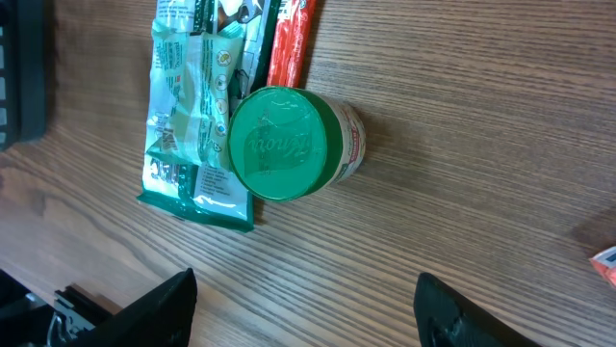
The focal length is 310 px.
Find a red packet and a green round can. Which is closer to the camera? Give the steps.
Red packet: at (281, 62), depth ≈ 24.9 cm
Green round can: at (295, 140), depth ≈ 17.1 cm
Depths: 17.1 < 24.9
Answer: green round can
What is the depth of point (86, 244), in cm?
41.6
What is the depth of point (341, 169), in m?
0.192
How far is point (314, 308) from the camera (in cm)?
27.6
